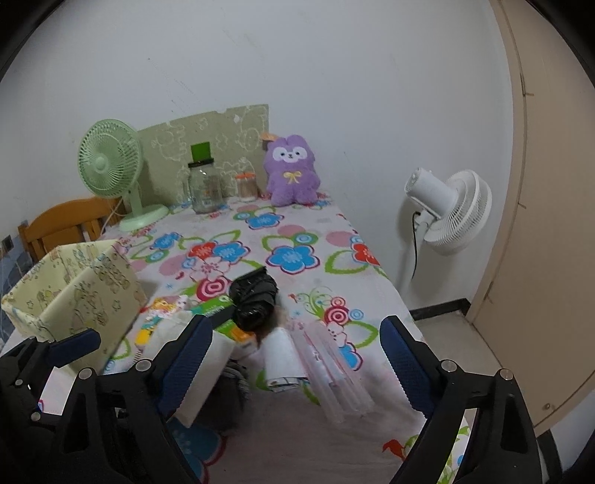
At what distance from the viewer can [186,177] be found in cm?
64.6

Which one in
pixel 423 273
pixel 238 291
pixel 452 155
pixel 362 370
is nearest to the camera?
pixel 362 370

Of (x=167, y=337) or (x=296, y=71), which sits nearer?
(x=167, y=337)

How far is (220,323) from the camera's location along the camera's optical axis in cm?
20.4

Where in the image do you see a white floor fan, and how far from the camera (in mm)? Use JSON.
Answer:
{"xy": [450, 208], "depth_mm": 543}

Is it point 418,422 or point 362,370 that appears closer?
point 418,422

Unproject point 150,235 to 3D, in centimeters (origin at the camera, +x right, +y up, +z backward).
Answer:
(-35.1, 4.8, -47.3)

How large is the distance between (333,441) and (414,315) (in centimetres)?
113.4

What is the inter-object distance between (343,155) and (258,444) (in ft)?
2.344

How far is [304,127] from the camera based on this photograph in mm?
603

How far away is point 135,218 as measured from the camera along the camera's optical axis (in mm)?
538

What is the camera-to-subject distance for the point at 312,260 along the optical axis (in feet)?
1.120

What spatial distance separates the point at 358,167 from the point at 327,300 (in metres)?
0.553

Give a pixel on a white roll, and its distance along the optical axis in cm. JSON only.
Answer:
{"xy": [281, 354], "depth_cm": 18.2}

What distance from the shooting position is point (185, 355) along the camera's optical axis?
8.0 cm

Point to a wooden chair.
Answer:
(63, 223)

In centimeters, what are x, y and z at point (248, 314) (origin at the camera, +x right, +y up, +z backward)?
(-3.8, -4.8, -18.0)

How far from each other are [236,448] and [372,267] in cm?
27.9

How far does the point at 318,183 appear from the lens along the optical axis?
1.895 feet

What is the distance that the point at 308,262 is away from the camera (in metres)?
0.335
